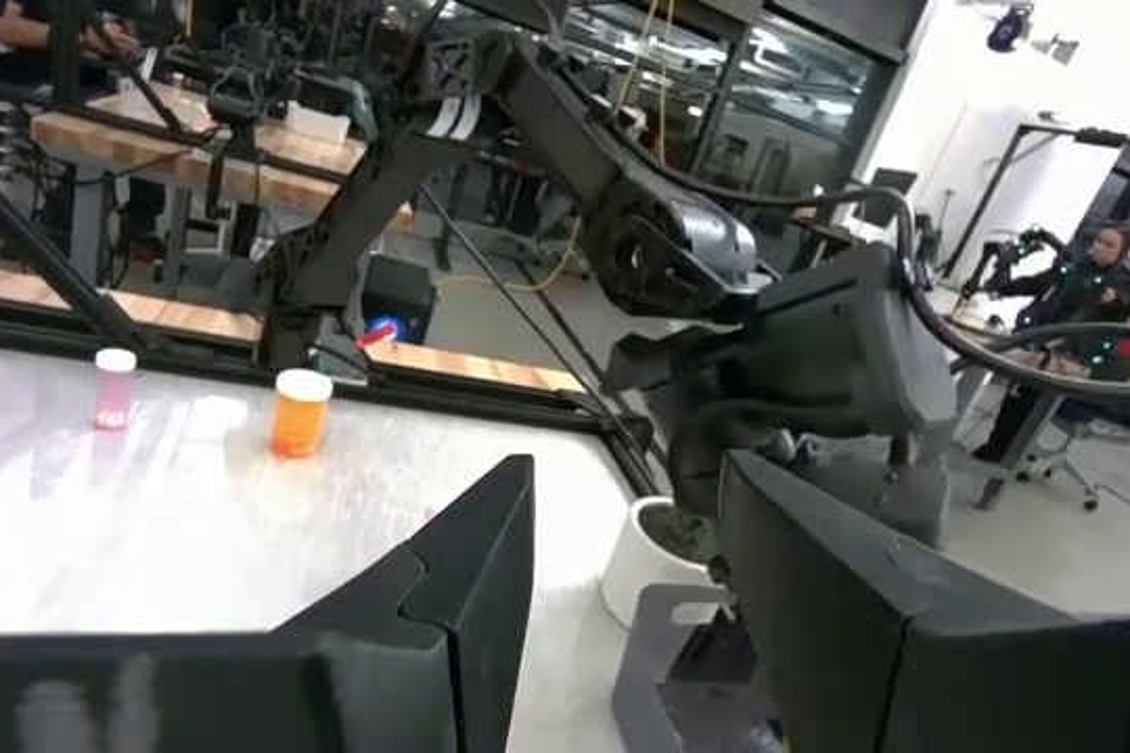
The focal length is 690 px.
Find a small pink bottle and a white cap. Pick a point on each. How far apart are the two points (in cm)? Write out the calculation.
Small pink bottle: at (114, 358), depth ≈ 53.7 cm
White cap: at (304, 385), depth ≈ 58.3 cm
Difference across the image ≈ 13.6 cm
Depth difference = 58.3 - 53.7 = 4.6 cm
Straight-line distance = sqrt(difference across the image^2 + depth difference^2) = sqrt(13.6^2 + 4.6^2) = 14.4 cm
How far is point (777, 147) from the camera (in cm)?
519.2
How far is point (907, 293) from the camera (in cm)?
26.5
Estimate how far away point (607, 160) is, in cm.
34.7
